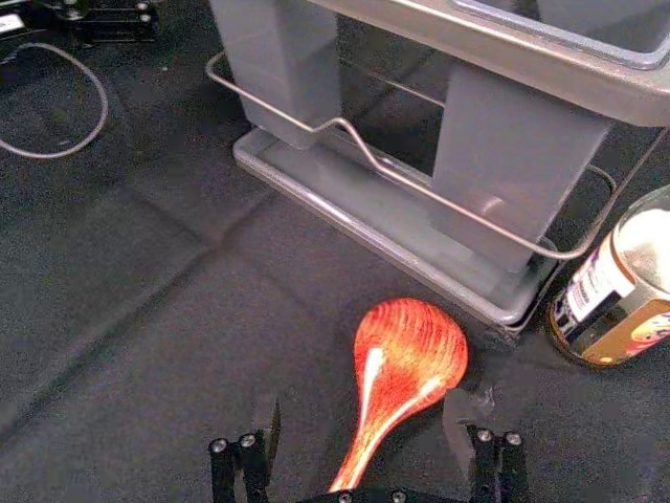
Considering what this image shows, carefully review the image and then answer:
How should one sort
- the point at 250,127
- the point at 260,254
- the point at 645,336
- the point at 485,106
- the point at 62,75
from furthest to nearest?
the point at 62,75, the point at 250,127, the point at 260,254, the point at 645,336, the point at 485,106

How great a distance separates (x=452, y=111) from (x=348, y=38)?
0.969 ft

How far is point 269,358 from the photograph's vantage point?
0.810ft

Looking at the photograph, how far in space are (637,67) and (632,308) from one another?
10.3 cm

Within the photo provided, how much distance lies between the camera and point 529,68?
0.407ft

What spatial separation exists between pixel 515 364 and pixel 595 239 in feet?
0.356

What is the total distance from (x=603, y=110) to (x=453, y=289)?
136mm

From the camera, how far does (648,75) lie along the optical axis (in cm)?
10.9

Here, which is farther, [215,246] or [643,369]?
[215,246]

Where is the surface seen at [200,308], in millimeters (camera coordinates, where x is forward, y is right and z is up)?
(267, -87, -36)

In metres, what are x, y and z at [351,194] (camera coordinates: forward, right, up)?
(0.293, 0.012, 0.041)

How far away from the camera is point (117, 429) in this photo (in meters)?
0.232

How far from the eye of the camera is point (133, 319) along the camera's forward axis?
0.267 metres

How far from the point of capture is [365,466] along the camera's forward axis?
19.5cm

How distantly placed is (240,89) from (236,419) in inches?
7.57

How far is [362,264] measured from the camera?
0.272m

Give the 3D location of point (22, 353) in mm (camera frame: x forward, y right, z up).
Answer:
(262, -200, -65)

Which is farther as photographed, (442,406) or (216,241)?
(216,241)

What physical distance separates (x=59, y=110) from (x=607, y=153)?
1.549 feet

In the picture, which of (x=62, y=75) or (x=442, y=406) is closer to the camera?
(x=442, y=406)

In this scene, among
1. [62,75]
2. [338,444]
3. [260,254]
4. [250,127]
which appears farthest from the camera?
[62,75]

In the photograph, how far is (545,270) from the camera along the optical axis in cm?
24.1

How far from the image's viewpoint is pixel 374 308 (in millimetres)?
237
